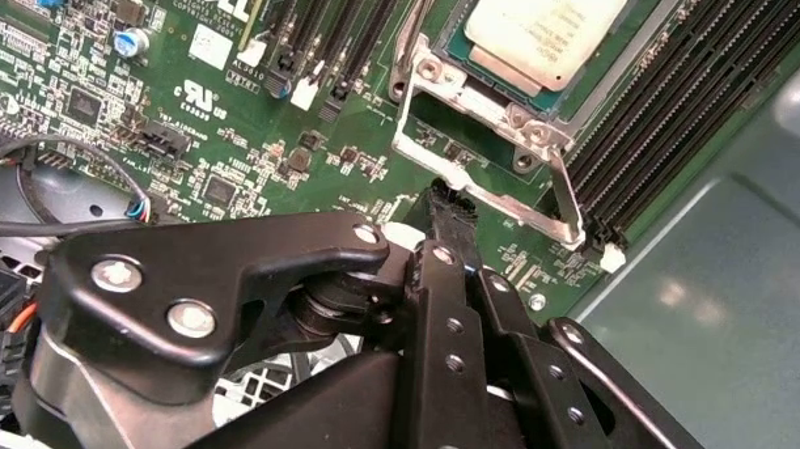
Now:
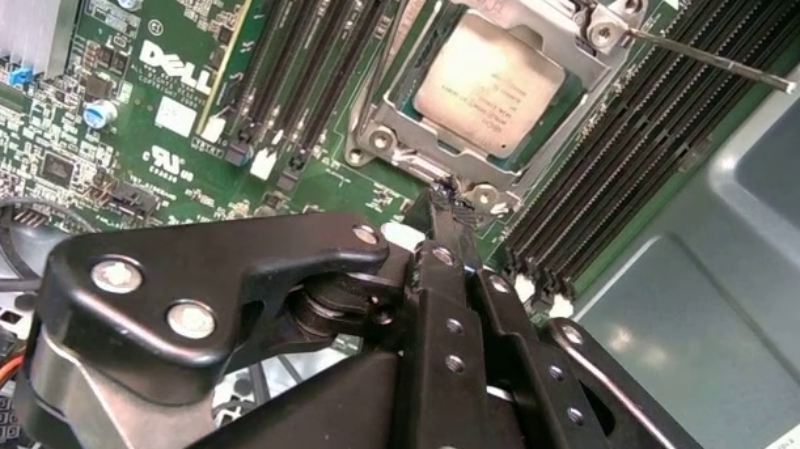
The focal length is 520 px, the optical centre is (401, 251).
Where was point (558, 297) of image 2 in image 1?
[609, 246]
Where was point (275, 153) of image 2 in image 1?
[317, 83]
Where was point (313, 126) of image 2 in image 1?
[357, 55]
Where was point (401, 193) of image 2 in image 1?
[445, 132]
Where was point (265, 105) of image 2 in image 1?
[306, 32]
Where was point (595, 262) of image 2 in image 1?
[647, 210]
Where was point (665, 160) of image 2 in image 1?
[728, 95]
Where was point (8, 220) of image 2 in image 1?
[31, 162]
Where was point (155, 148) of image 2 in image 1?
[187, 82]
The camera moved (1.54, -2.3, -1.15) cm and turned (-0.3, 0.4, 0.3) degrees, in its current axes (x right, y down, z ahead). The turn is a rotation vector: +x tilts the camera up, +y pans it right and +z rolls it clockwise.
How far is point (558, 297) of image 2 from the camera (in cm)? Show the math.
Match in image 1: (609, 246)
Lens distortion: small
With the camera's turn undone = (609, 246) rotated by (0.3, -0.4, -0.3) degrees = (605, 242)
Shift in y = 242 - 297 = -55 px
Pixels from centre = 242 - 251 = -9 px
Depth = (focal length * move down - pixels from centre * move ahead) / shift = (520 * (-2.3) - (-9) * (-1.15)) / (-55) = (-1196 - 10.35) / (-55) = -1206.35 / (-55) = 21.9 cm
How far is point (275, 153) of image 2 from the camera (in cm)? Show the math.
Match in image 1: (317, 83)
Lens distortion: small
With the camera's turn undone = (317, 83) rotated by (0.3, -0.4, -0.3) degrees = (312, 80)
Shift in y = 80 - 153 = -73 px
Pixels from centre = 80 - 251 = -171 px
Depth = (focal length * move down - pixels from centre * move ahead) / shift = (520 * (-2.3) - (-171) * (-1.15)) / (-73) = (-1196 - 196.65) / (-73) = -1392.65 / (-73) = 19.1 cm
